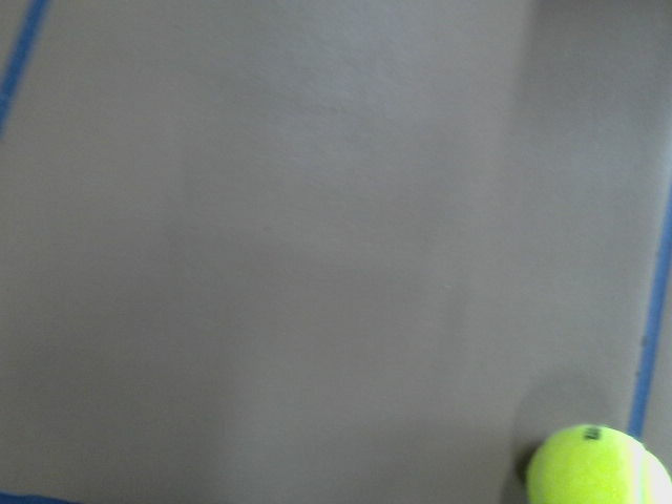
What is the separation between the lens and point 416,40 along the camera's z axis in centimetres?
29.7

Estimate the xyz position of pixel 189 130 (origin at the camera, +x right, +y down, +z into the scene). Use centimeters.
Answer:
(-8.3, -6.8, 27.4)

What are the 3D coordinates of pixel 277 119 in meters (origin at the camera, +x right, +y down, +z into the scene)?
(-0.035, -0.076, 0.282)

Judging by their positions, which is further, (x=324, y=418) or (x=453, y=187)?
(x=453, y=187)

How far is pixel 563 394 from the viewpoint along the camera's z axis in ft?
0.957

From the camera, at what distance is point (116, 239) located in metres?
0.265

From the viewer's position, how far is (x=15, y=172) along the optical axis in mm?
260

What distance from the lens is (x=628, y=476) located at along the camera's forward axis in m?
0.236

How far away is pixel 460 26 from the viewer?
30.1 centimetres

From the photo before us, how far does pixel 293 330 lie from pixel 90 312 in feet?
0.357

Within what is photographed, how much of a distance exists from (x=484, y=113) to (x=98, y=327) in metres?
0.255

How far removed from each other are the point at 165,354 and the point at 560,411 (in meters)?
0.232

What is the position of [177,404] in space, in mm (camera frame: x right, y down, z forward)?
(-86, 83, 262)

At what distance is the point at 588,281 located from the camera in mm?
300

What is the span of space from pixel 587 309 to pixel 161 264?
254mm

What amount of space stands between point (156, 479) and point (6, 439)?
0.259ft

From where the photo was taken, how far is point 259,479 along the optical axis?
0.868 feet

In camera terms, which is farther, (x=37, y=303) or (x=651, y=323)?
(x=651, y=323)

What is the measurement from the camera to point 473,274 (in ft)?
0.951

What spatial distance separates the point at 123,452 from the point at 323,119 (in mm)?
214

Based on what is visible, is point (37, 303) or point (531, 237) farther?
point (531, 237)
